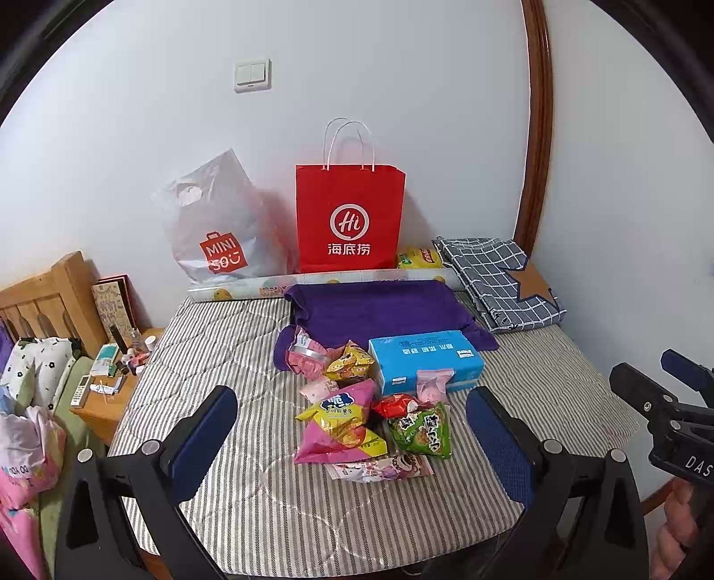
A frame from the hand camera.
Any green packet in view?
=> yes
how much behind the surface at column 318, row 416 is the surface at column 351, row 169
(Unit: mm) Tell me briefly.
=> Approximately 246 millimetres.
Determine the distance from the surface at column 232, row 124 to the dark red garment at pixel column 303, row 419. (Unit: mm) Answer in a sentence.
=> I'd need a view that shows the dark red garment, and this one doesn't.
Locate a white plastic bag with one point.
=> column 214, row 231
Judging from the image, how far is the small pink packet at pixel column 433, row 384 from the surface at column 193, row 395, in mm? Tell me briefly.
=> Close to 348 millimetres.
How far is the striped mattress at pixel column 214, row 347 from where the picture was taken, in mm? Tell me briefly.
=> Roughly 448 millimetres from the viewpoint.
